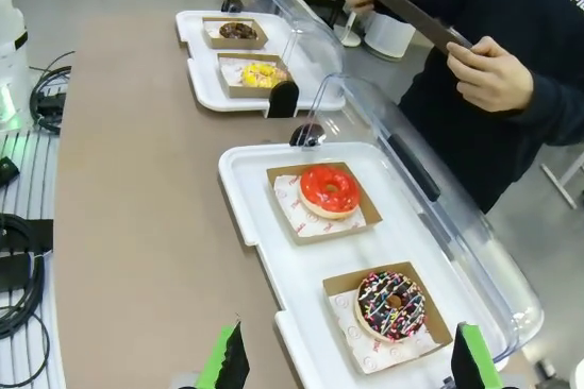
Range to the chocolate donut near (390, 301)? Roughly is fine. It's about 48 cm away.
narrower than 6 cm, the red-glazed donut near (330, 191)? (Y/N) N.
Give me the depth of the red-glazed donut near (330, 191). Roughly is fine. Looks like 57 cm.
